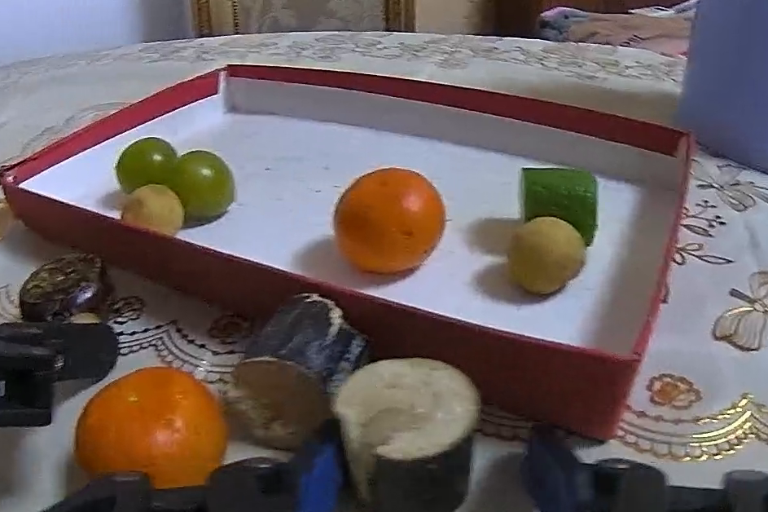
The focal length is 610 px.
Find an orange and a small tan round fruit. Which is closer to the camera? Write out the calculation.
Orange: pixel (154, 421), depth ≈ 14.1 cm
Small tan round fruit: pixel (547, 252), depth ≈ 21.9 cm
Comparison: 14.1 < 21.9
Closer: orange
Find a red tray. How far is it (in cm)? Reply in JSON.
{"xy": [294, 134], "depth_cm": 36.6}
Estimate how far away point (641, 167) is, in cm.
30.4
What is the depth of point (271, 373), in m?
0.158
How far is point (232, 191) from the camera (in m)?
0.277
